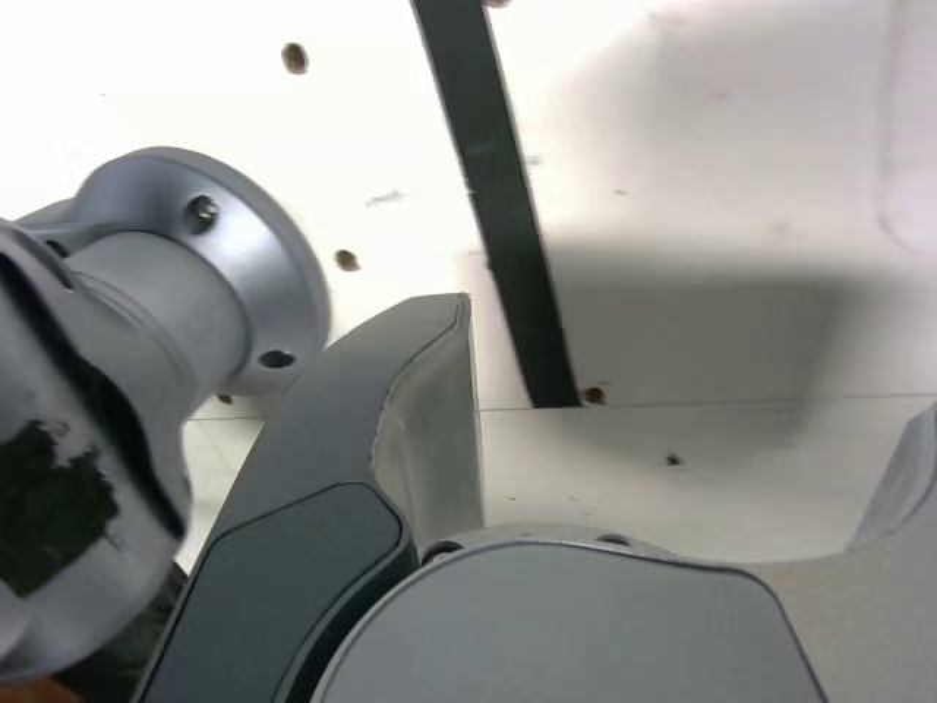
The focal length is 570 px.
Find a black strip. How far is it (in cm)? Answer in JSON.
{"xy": [457, 35], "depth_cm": 15.5}
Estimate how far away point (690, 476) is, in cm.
22.4
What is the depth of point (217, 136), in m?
0.19
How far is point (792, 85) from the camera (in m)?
0.14
